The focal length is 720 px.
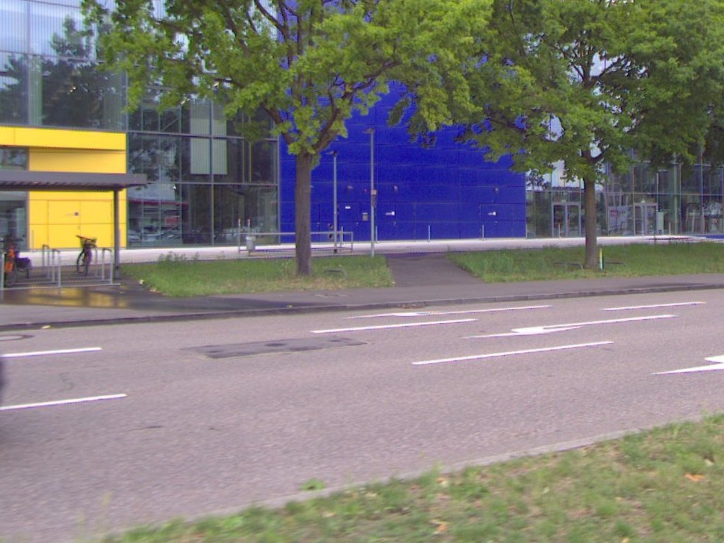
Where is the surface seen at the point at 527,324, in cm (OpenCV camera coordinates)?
(247, 76, 1072)

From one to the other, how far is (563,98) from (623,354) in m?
15.6

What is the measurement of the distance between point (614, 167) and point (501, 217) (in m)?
20.8

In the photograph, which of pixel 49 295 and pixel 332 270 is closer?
pixel 49 295

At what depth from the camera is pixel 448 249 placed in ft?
91.7

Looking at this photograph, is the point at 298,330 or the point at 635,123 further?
the point at 635,123

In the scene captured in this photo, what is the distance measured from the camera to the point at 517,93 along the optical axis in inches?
881

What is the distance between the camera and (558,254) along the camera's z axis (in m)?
28.6

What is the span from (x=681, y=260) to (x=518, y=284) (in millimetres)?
11413

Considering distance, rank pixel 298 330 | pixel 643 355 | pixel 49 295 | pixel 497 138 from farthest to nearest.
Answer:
pixel 497 138 > pixel 298 330 > pixel 643 355 > pixel 49 295

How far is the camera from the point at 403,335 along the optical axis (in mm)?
9703

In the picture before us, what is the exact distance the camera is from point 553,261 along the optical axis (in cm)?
2705

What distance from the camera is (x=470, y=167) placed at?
43235 mm

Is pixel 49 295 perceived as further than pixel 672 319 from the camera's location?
No

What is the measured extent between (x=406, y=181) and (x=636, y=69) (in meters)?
16.2

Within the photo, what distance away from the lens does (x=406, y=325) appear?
428 inches

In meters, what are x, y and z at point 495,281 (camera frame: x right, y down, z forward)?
(3.60, 0.26, 19.30)

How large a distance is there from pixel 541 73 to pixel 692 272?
793 cm

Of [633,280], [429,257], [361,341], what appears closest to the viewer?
[361,341]

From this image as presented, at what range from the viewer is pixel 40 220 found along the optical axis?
107 feet

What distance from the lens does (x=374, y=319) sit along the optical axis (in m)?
12.2

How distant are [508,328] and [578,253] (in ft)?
65.3

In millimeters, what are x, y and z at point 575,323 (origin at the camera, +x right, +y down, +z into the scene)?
(3230, 750, 10773)
